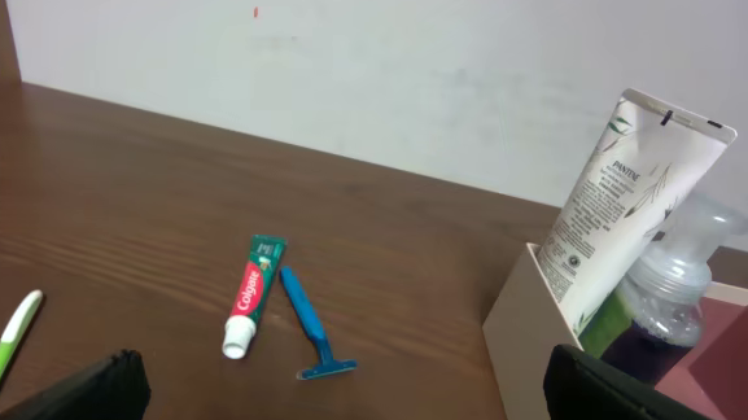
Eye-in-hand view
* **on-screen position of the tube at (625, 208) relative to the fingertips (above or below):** Above.
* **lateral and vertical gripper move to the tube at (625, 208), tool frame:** Right by 17.0 centimetres, down by 2.9 centimetres.
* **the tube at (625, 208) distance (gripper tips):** 23.1 centimetres.
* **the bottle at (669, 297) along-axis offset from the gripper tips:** 13.7 centimetres.
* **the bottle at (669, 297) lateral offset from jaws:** Right by 20.2 centimetres.
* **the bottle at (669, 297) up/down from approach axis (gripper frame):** Down by 8.1 centimetres.
